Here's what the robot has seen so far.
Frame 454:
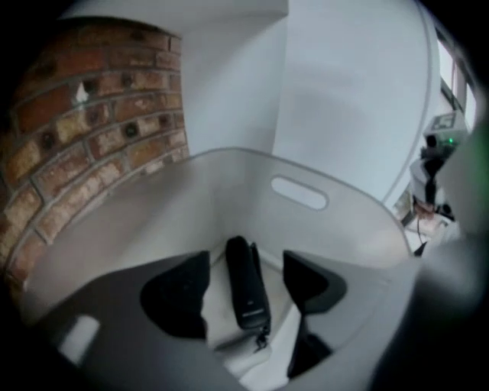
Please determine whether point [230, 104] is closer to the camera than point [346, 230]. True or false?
false
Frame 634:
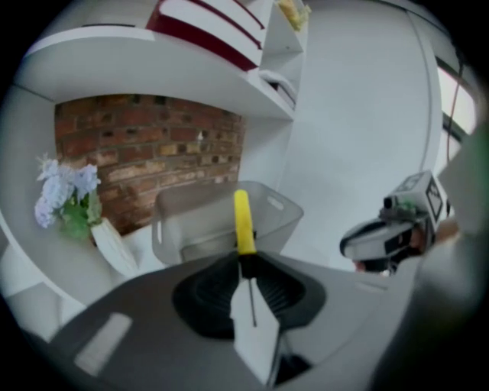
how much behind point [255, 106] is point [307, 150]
75 mm
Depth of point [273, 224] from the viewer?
418 mm
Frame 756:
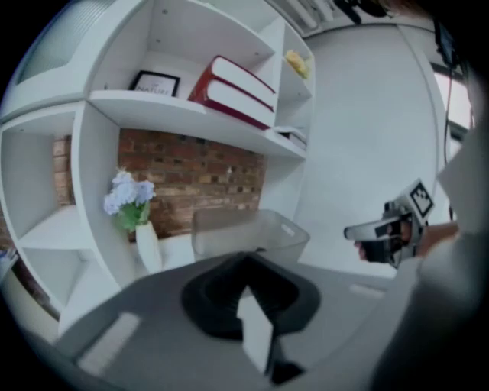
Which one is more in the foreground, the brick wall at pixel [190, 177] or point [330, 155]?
the brick wall at pixel [190, 177]
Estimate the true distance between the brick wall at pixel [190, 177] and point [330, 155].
869 mm
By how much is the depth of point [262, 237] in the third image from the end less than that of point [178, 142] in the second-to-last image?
136 mm
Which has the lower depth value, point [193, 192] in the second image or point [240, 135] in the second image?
point [193, 192] in the second image
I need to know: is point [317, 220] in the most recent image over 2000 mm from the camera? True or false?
false
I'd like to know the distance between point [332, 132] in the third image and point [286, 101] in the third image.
407 mm
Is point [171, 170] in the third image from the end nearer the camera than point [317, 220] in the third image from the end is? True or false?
true
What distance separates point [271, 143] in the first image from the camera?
233 mm
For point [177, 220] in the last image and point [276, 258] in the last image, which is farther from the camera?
point [177, 220] in the last image
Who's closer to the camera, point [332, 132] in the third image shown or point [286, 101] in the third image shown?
point [286, 101] in the third image shown
